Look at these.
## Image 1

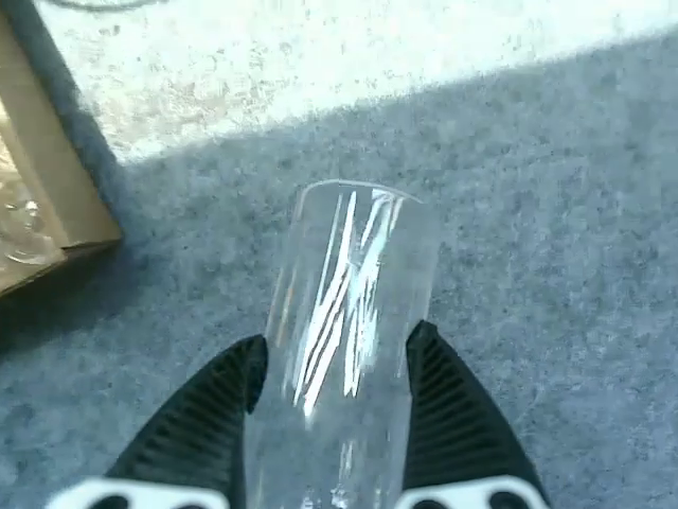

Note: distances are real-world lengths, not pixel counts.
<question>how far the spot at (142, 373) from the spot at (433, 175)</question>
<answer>14.9 cm.</answer>
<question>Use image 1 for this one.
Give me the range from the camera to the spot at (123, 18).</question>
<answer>19.5 cm.</answer>
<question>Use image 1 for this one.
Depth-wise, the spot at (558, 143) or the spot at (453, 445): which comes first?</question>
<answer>The spot at (453, 445).</answer>
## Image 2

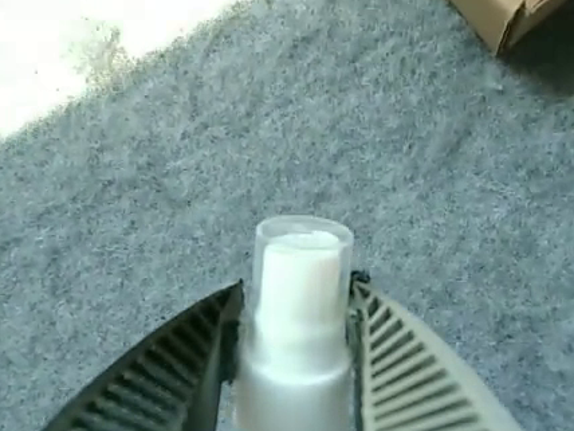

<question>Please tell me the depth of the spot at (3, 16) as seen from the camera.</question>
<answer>24.3 cm.</answer>
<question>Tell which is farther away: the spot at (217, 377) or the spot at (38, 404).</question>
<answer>The spot at (38, 404).</answer>
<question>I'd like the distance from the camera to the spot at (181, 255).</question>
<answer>22.7 cm.</answer>
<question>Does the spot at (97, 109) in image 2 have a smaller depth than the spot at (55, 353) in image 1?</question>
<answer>Nope.</answer>
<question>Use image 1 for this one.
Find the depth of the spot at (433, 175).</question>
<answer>19.8 cm.</answer>
